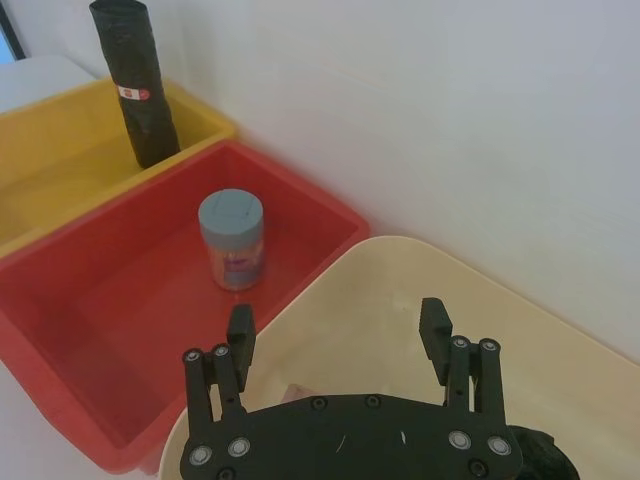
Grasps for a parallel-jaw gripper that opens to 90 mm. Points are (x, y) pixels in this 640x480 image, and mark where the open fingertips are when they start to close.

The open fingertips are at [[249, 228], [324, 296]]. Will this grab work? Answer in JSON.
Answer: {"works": false, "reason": "finger_hits_object"}

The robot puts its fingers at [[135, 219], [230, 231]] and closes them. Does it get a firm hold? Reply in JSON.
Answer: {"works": false, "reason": "finger_hits_object"}

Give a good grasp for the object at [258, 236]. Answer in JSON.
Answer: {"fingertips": [[190, 243], [277, 229]]}

